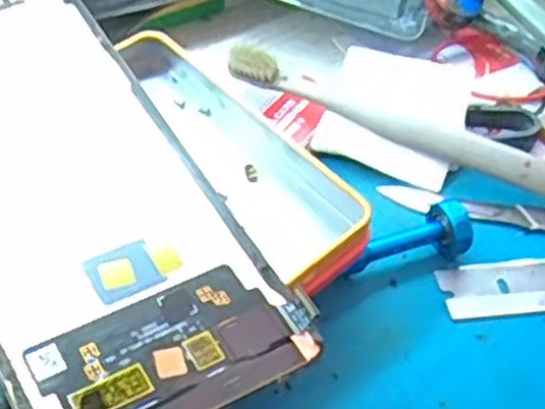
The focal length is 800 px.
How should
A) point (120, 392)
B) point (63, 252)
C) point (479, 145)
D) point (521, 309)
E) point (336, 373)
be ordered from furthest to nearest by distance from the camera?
point (479, 145) > point (521, 309) > point (336, 373) > point (63, 252) > point (120, 392)

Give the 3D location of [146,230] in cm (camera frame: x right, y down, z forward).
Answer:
(-3.2, 0.7, 20.4)

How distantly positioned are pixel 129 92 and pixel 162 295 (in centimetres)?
7.0

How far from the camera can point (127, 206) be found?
0.208 meters

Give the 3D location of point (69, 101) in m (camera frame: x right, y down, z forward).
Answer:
(-0.058, -0.030, 0.230)

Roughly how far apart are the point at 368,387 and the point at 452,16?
0.474ft

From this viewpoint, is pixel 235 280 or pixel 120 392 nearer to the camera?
pixel 120 392

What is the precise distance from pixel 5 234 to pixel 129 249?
31 millimetres

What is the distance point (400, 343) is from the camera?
0.227 meters

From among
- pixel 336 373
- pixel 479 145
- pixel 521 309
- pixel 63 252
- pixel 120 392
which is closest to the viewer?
pixel 120 392

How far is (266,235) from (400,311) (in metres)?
0.046

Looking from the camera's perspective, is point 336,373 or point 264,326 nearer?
point 264,326

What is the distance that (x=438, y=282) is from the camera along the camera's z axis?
0.244m

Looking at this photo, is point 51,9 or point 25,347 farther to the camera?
point 51,9

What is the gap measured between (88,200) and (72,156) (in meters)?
0.017

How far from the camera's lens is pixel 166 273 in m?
0.197

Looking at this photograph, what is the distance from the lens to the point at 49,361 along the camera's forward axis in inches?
6.97

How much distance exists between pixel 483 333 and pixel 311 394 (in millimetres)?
56

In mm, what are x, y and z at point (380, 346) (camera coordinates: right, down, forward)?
(30, 40, 226)

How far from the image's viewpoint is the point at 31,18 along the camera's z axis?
0.248 metres

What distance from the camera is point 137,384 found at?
6.94 inches

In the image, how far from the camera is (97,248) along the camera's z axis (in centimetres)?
19.8

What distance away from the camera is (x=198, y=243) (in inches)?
7.99
